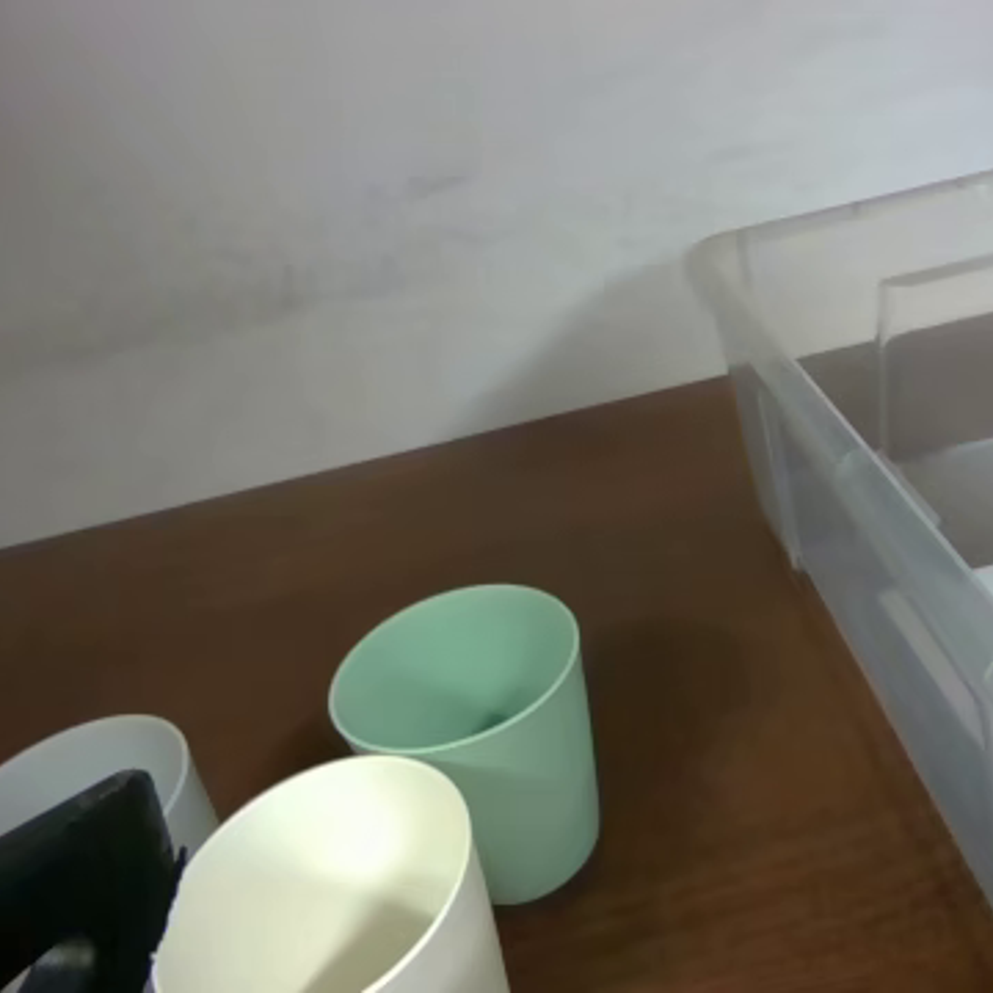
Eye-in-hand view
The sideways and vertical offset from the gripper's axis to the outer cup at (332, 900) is 3.1 inches left and 5.6 inches down.
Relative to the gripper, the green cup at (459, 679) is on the left.
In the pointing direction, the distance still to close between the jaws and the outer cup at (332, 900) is 4.2 inches.
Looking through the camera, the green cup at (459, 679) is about 12.6 inches away.
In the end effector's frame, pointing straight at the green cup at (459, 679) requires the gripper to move down.
